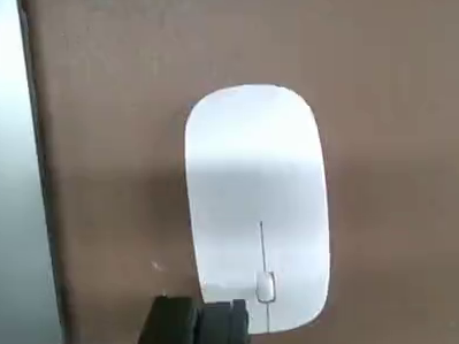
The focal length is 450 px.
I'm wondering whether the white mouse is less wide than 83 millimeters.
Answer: Yes
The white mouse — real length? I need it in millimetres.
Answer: Approximately 111 millimeters
